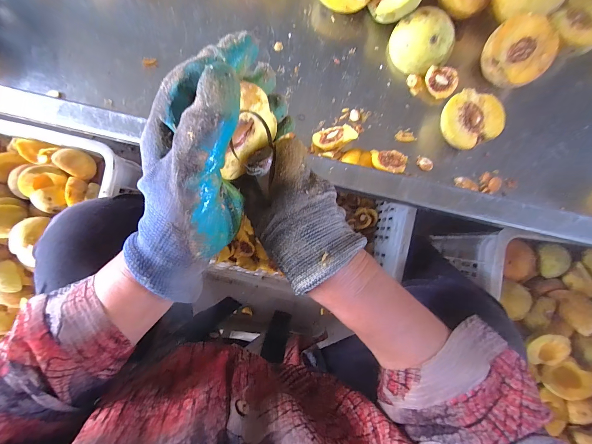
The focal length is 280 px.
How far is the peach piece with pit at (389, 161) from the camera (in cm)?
31.9
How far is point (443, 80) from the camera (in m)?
0.310
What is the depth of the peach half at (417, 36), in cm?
31.5
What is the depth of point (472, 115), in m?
0.295
